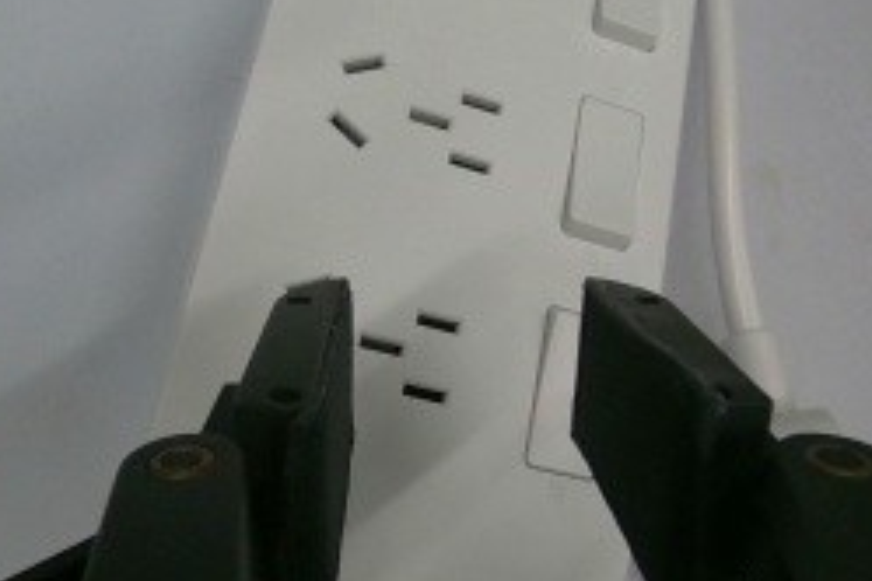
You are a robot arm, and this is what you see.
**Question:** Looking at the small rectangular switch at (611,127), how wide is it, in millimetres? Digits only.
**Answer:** 13

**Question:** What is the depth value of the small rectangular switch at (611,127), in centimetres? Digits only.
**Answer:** 14.9

